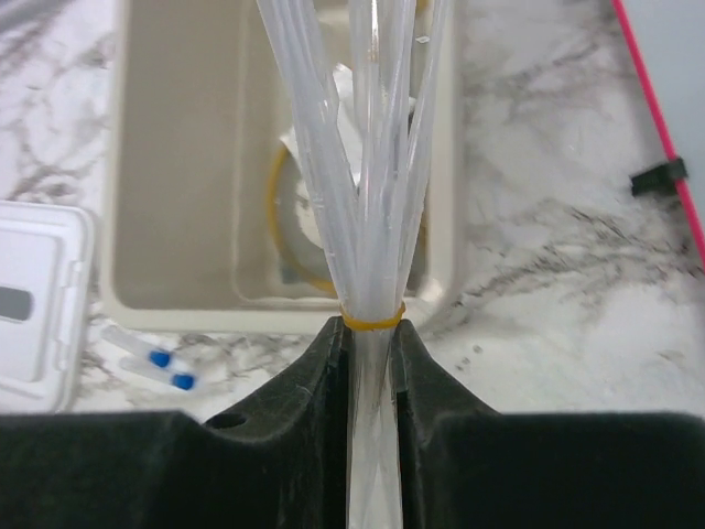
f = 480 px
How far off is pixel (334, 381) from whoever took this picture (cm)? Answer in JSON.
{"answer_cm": 9.6}
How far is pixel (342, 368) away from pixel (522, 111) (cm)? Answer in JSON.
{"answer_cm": 29.8}
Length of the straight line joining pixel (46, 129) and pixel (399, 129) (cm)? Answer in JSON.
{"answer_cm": 55.6}
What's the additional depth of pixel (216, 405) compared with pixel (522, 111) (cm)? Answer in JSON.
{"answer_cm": 8.9}
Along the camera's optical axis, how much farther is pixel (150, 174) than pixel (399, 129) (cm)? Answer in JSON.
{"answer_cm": 16.9}
